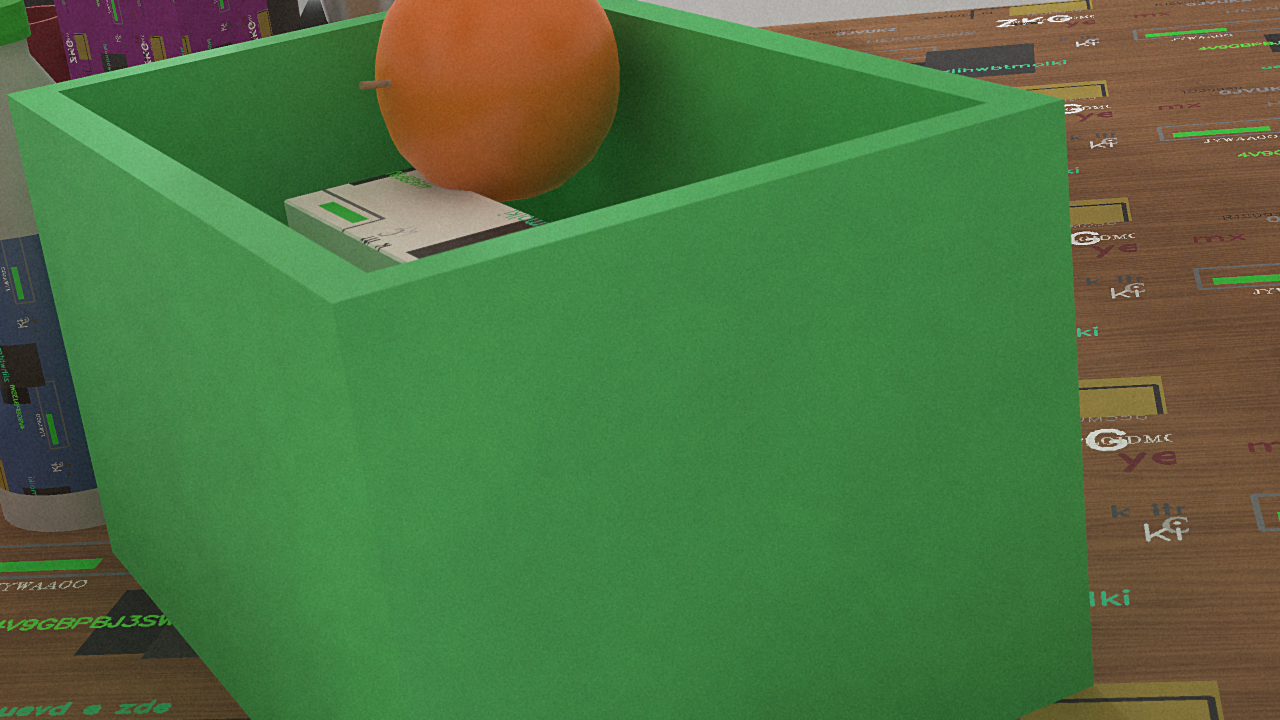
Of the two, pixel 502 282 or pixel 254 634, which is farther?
pixel 254 634

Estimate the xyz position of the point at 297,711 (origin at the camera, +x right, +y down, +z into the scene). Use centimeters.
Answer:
(-9.4, 9.7, 58.0)

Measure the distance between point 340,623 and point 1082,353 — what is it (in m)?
0.404

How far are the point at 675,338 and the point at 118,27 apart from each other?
0.691 metres

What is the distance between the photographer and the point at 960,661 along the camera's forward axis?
56.7 cm

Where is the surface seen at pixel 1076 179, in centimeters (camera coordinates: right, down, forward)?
(21.6, -8.9, 104.2)

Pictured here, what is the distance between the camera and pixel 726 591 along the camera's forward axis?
1.714 feet

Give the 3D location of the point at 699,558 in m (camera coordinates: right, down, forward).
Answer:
(0.015, 0.049, 0.516)

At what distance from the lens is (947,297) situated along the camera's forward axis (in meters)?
0.533

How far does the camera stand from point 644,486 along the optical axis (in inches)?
19.78

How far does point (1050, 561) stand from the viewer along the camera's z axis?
574mm

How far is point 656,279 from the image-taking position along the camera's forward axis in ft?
1.604

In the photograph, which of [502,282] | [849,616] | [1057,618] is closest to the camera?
[502,282]

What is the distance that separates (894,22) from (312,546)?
0.978m

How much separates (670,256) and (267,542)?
14.5 centimetres

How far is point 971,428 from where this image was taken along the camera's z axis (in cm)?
54.8

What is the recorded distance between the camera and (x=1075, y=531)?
57.5cm

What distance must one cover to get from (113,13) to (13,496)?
0.393m

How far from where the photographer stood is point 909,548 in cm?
54.8

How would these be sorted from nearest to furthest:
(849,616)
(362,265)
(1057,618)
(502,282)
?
(502,282) < (849,616) < (1057,618) < (362,265)

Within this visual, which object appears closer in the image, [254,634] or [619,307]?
[619,307]

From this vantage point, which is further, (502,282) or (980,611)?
(980,611)

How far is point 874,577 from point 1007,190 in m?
0.105
